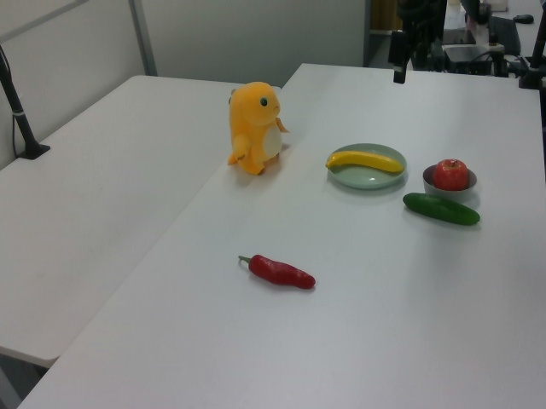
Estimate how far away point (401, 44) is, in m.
0.932
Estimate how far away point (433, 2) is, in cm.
91.6
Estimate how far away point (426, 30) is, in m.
0.971
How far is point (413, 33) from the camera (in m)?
0.950
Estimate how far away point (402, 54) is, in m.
0.940
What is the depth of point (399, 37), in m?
0.929
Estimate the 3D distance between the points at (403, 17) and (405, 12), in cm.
1.1
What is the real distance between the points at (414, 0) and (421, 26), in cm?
7.0
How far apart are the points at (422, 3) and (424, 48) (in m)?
0.131
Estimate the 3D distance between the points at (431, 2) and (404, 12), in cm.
4.7
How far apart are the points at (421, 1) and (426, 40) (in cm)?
10.4
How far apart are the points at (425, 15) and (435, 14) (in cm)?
2.4
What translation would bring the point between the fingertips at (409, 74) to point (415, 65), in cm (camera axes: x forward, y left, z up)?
2.9, -2.0, 2.6
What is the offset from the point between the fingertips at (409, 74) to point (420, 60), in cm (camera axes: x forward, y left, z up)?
1.8, -2.5, 3.4
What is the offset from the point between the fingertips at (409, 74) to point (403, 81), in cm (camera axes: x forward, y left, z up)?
-3.9, 2.2, -2.3
